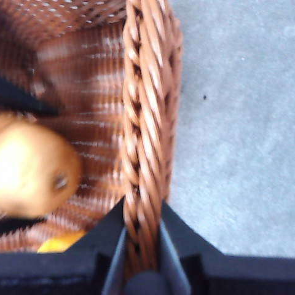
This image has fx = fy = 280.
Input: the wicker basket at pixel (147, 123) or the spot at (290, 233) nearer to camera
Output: wicker basket at pixel (147, 123)
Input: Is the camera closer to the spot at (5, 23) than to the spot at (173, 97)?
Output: No.
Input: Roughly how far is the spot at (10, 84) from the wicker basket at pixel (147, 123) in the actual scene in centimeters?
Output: 10.8
